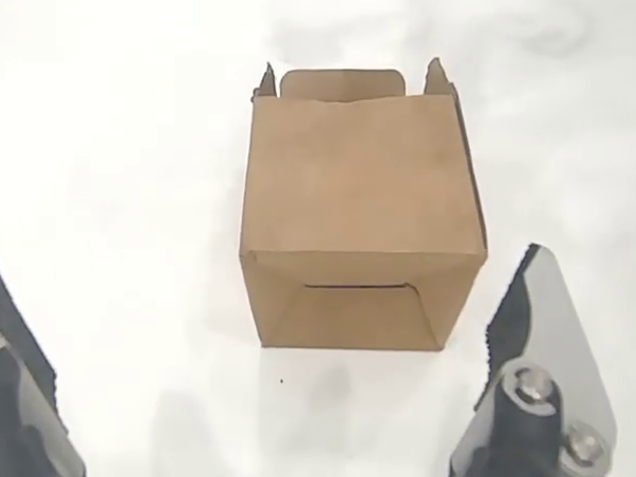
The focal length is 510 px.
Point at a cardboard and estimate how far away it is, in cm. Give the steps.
Location: (360, 213)
Opposite edges: (243, 204), (480, 204)
Apparent size = 480 - 243 = 237 px
Real size ≈ 7.9 cm
Distance = focal length · real size / apparent size = 510 · 7.9 / 237 = 17.0 cm
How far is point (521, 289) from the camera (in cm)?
10.5
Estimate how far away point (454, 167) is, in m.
0.175
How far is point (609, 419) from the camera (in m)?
0.081
